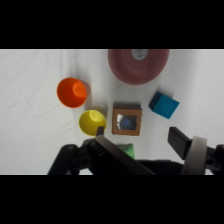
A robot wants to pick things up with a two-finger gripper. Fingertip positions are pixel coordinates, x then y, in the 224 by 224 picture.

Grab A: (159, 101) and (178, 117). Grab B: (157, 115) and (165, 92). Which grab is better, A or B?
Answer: B

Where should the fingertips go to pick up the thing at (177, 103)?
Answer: [[156, 115], [168, 93]]

